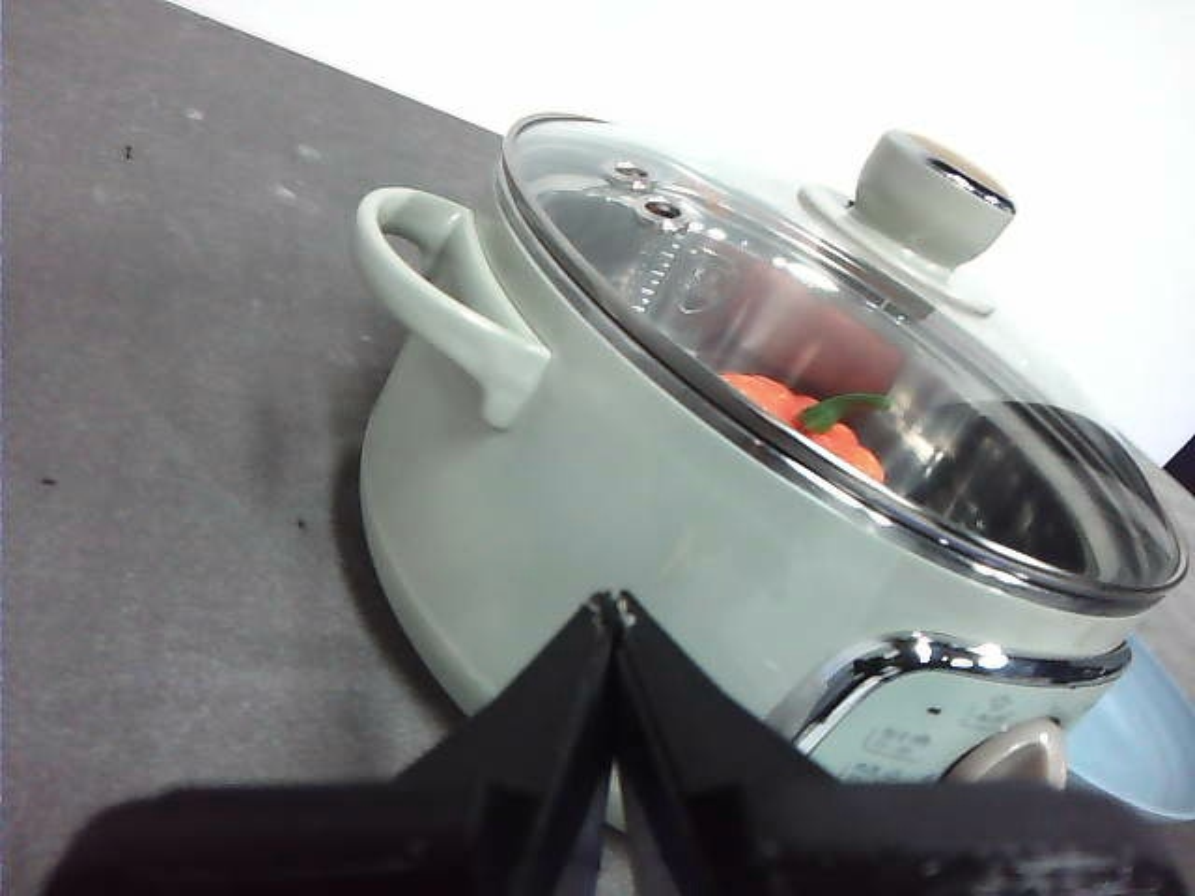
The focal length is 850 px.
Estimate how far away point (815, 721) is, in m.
0.198
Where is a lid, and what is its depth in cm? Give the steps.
Position in the image: (1022, 486)
Opposite edges: (528, 119), (1139, 469)
Span in pixels = sqrt((1139 - 528)^2 + (469 - 119)^2) = 704 px
Real span ≈ 25.2 cm
Distance from the camera = focal length * real span / span in pixels = 850 * 25.2 / 704 = 30.4 cm
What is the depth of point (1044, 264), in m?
1.124
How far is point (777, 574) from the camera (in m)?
0.189
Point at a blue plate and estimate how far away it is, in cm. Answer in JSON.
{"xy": [1130, 751], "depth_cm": 42.6}
